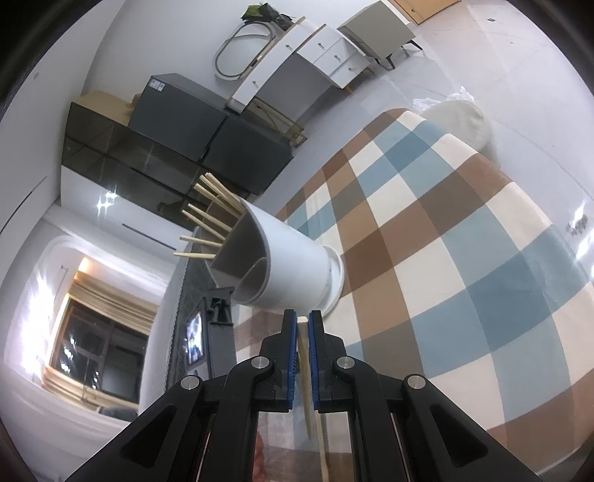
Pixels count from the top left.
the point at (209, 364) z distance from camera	15 cm
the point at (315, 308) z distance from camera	27 cm
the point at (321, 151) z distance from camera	139 cm
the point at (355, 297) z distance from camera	27 cm
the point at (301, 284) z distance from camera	25 cm
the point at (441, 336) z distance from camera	17 cm
